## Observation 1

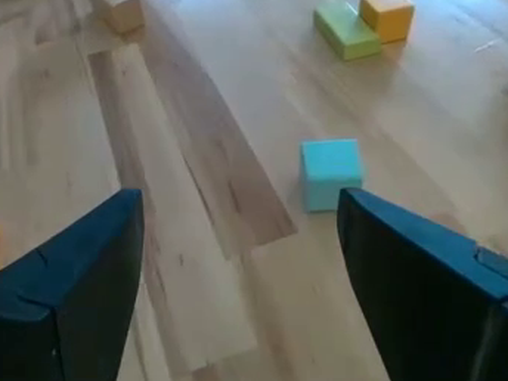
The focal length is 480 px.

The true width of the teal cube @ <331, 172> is 3.2 cm.
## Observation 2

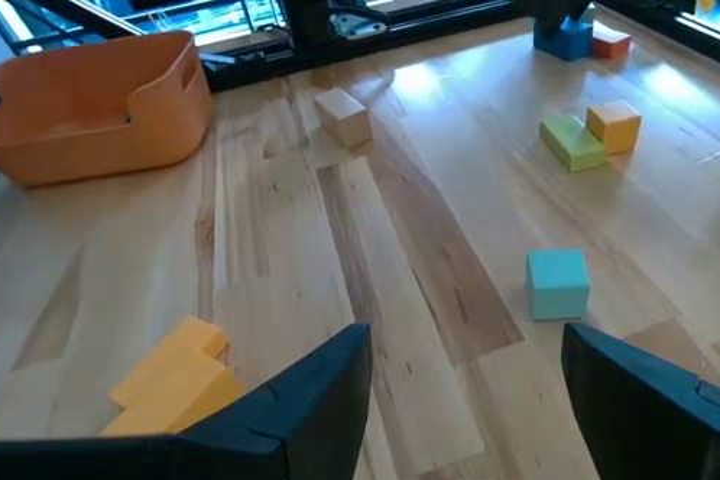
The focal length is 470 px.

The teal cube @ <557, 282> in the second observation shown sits 25.0 cm from the camera.
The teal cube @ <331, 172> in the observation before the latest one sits 25.4 cm from the camera.
